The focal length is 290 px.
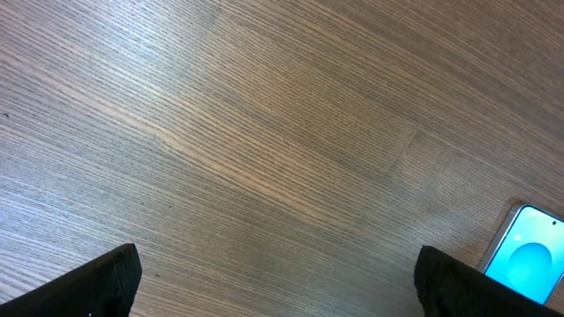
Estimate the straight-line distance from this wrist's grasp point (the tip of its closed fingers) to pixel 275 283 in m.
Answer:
0.144

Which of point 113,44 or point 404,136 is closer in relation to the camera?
point 113,44

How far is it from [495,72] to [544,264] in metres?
0.169

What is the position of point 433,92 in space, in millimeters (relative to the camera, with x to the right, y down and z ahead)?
(113, -50, 214)

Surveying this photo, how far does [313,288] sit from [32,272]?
8.10 inches

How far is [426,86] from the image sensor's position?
21.2cm

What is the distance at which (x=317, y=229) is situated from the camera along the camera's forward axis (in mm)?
221

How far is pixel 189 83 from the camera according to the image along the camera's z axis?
0.631 ft

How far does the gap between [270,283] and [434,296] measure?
15.9cm

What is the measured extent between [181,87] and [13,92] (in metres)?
0.104

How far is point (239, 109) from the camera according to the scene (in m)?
0.199

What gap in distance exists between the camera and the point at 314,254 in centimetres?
22.4

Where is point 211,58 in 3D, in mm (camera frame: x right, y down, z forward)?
(-48, -68, 192)

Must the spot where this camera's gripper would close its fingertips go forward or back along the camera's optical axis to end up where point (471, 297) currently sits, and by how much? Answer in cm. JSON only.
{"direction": "back", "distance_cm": 2.6}

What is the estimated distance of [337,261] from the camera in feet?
0.745

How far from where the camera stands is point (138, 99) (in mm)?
190

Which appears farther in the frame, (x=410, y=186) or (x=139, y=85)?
(x=410, y=186)

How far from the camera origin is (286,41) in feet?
0.642

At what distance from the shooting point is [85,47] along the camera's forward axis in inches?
7.14

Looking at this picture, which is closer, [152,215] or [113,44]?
[113,44]

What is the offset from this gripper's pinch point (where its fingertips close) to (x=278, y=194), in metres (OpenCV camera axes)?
(-0.002, -0.008, 0.117)

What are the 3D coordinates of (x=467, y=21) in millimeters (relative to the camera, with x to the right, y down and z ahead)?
(136, -102, 208)

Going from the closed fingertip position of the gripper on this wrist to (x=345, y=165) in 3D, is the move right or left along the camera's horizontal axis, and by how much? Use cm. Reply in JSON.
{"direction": "right", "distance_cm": 4.8}

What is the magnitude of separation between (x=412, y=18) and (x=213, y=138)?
16.6 centimetres

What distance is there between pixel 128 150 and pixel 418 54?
21.7 cm
